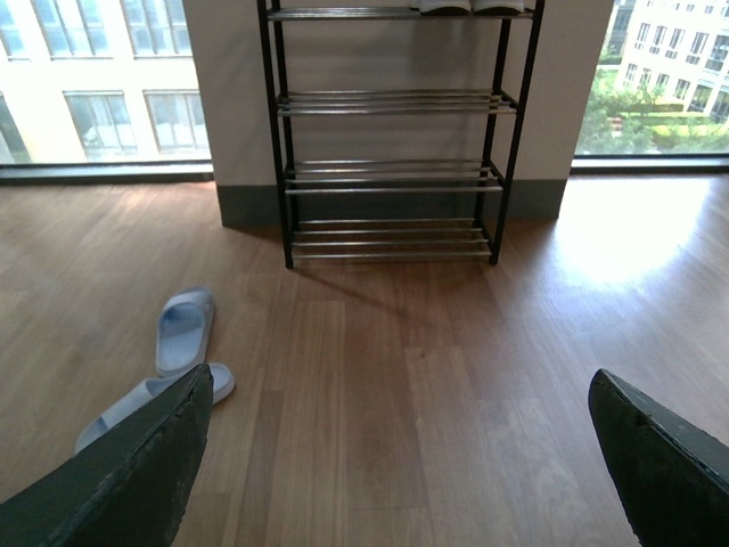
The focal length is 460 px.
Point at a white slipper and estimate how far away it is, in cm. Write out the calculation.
Pixel: (186, 319)
Endpoints: (157, 330), (208, 332)
Size in the image = sqrt((208 - 157)^2 + (332 - 330)^2) = 51 px
True size ≈ 9.4 cm
Depth = focal length * true size / size in the image = 460 * 9.4 / 51 = 84.8 cm
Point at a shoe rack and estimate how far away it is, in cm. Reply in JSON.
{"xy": [312, 179], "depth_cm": 119.1}
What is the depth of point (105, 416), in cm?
69.9
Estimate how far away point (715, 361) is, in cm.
82.2
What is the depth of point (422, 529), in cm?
57.3
